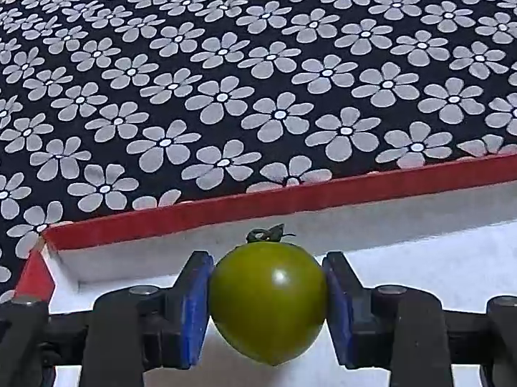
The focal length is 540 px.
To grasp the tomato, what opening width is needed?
3.3 cm

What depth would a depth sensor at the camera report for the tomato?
13.1 cm

